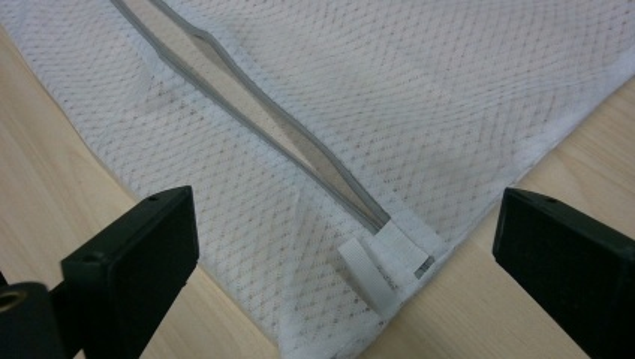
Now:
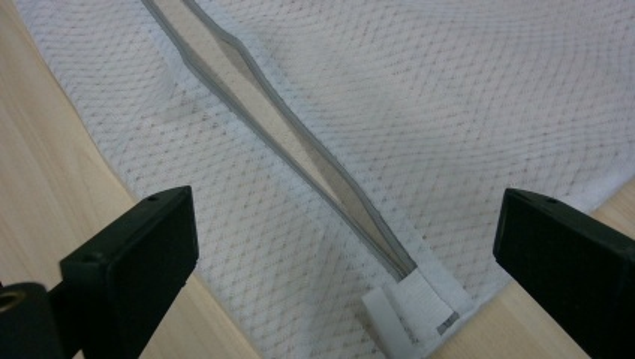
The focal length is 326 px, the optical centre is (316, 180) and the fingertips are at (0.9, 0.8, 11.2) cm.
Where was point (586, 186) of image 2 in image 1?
[544, 127]
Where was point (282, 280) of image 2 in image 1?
[263, 242]
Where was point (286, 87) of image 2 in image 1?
[257, 71]
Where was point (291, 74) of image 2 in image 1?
[260, 59]
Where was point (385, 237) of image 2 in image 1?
[358, 194]
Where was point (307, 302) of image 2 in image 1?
[288, 261]
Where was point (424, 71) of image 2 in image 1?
[383, 42]
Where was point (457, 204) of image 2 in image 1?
[422, 155]
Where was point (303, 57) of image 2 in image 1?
[271, 43]
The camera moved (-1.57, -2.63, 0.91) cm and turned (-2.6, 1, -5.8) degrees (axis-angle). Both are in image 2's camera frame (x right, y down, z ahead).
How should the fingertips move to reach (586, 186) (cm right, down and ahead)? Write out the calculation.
Match in image 1: (544, 127)
Lens distortion: small
With the camera's turn undone = (544, 127) rotated by (2.6, -1, 5.8) degrees = (542, 135)
Parallax in y = 135 - 186 = -51 px
Pixels from centre = 135 - 180 = -45 px
Depth = (focal length * move down - pixels from centre * move ahead) / parallax = (326 * (-2.63) - (-45) * 0.91) / (-51) = (-857.38 - (-40.95)) / (-51) = -816.43 / (-51) = 16.0 cm
Right of the camera = (x - centre x) * depth / focal length = (586 - 316) * 16.0 / 326 = 13.3 cm
Down from the camera = (y - centre y) * depth / focal length = (186 - 180) * 16.0 / 326 = 0.3 cm
Offset = (right, down, depth) - fingertips = (13.3, 0.3, 16.0) - (0.9, 0.8, 11.2) = (12.4, -0.5, 4.8) cm
Between the fingers? no
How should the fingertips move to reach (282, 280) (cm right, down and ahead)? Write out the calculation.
Match in image 1: (263, 242)
Lens distortion: small
With the camera's turn undone = (263, 242) rotated by (2.6, -1, 5.8) degrees = (252, 221)
Parallax in y = 221 - 280 = -59 px
Pixels from centre = 221 - 180 = 41 px
Depth = (focal length * move down - pixels from centre * move ahead) / parallax = (326 * (-2.63) - 41 * 0.91) / (-59) = (-857.38 - 37.31) / (-59) = -894.69 / (-59) = 15.2 cm
Right of the camera = (x - centre x) * depth / focal length = (282 - 316) * 15.2 / 326 = -1.6 cm
Down from the camera = (y - centre y) * depth / focal length = (280 - 180) * 15.2 / 326 = 4.7 cm
Offset = (right, down, depth) - fingertips = (-1.6, 4.7, 15.2) - (0.9, 0.8, 11.2) = (-2.5, 3.9, 4.0) cm
Between the fingers? no
